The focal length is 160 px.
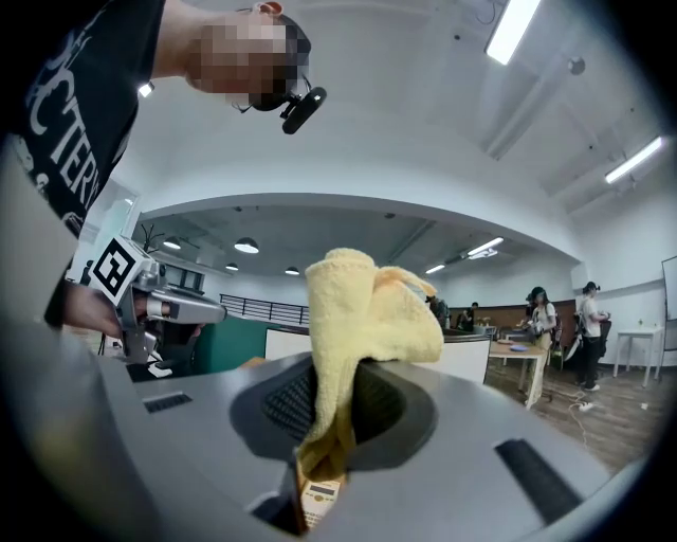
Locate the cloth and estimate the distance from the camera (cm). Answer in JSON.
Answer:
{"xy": [360, 314], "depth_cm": 9.5}

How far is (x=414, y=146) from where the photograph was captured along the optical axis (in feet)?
4.700

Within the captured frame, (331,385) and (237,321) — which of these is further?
(237,321)

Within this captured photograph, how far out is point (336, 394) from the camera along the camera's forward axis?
84 millimetres

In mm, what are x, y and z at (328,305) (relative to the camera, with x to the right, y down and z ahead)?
(-7, 21, 93)

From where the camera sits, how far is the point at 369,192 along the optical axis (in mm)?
1310

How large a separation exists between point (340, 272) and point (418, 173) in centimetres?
179.0

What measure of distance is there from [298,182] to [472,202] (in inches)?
69.06

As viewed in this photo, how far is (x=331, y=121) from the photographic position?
1.395 m

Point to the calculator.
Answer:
(318, 495)

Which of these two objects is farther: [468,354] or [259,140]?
[259,140]

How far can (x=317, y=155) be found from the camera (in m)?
1.346

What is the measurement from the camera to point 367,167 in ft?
4.437

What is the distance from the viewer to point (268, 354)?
40.71 inches

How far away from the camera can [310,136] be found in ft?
4.467

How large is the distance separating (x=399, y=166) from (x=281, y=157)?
1.162m

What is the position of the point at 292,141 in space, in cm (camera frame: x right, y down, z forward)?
(-48.5, -132.7, 134.8)

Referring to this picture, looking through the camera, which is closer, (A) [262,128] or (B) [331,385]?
(B) [331,385]
